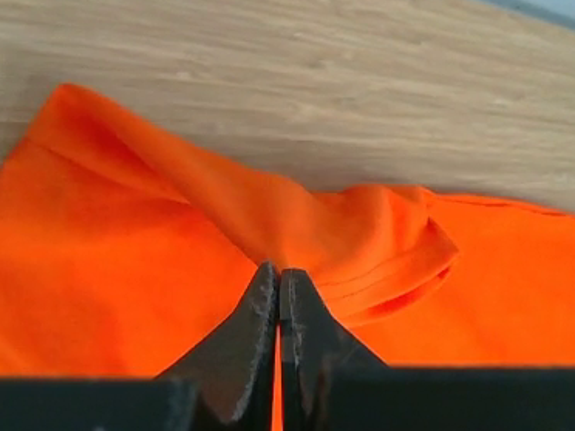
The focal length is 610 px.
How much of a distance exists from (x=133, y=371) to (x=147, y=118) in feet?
0.327

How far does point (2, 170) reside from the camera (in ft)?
0.684

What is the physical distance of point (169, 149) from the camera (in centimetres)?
22.4

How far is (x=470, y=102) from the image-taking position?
356 millimetres

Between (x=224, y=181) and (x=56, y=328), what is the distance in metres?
0.082

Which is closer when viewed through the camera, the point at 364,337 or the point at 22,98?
the point at 22,98

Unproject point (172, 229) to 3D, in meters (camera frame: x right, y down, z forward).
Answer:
(-0.047, 0.005, 0.247)

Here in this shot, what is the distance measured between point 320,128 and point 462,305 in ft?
0.488

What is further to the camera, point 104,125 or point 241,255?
point 241,255

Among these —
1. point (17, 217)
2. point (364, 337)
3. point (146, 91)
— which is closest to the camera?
point (17, 217)

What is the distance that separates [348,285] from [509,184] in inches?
6.80

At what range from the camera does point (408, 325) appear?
33.1 cm

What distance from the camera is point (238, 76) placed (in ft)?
0.860

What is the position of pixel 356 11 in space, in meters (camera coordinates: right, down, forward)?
(0.034, -0.101, 0.297)

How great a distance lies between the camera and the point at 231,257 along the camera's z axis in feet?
0.867

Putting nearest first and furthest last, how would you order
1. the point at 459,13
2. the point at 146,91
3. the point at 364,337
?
the point at 146,91 → the point at 364,337 → the point at 459,13

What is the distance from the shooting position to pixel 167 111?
244mm

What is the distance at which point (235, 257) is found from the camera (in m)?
0.265

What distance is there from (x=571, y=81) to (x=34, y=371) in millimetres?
383

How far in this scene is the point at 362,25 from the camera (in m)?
0.301

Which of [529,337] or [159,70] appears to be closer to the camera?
[159,70]

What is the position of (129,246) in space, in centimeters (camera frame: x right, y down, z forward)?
(-6.2, 1.2, 23.8)

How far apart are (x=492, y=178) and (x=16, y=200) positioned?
275 mm
